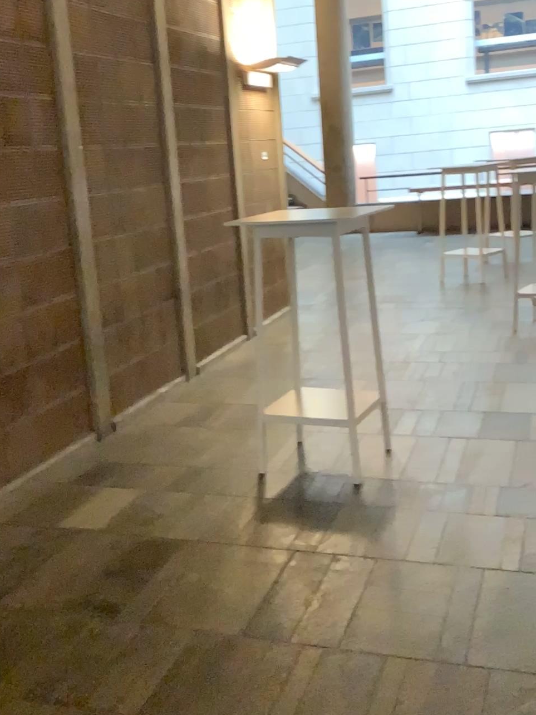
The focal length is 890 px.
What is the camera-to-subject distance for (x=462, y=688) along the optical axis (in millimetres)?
2495

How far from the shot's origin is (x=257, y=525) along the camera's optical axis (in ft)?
11.8

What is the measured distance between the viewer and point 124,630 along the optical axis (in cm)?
288

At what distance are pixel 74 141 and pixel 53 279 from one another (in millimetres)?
750

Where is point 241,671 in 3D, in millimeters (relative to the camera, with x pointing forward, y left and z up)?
(2625, 78, -896)

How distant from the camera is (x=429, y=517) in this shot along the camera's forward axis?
358cm

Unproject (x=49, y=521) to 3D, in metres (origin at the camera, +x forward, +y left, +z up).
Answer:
(3.76, 0.92, -0.69)

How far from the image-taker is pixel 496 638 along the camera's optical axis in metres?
2.72

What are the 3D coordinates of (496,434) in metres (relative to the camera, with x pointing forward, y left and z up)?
(4.47, -1.11, -0.37)

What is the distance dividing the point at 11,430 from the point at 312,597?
70.5 inches

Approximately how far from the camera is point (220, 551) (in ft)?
11.1

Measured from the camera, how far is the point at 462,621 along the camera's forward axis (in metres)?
2.82

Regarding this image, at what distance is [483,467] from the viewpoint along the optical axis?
13.3 ft

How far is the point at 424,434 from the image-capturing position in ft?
14.8
